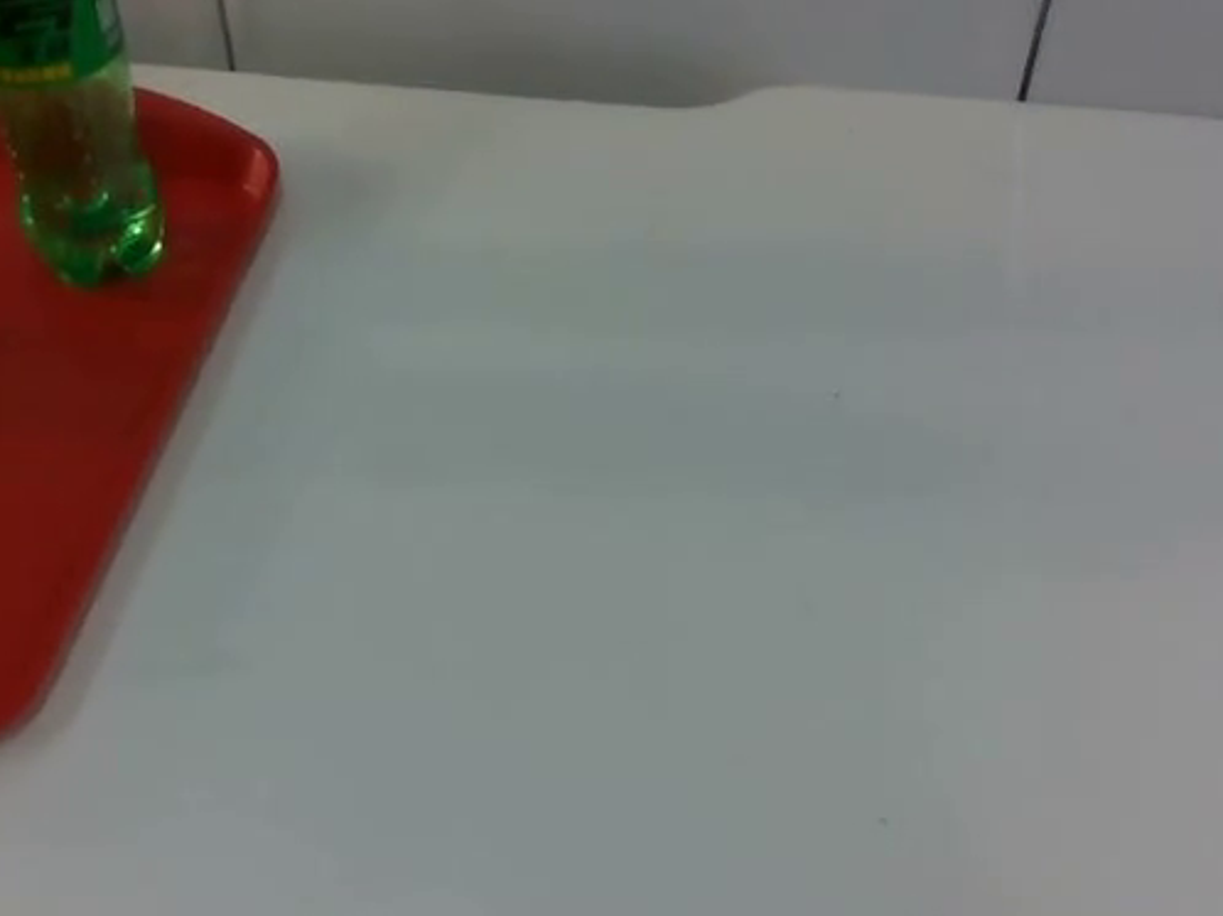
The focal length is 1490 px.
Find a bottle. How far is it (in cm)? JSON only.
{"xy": [45, 52], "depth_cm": 56.6}
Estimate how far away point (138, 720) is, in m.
0.497
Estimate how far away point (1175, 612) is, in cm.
50.6
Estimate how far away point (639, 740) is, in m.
0.482
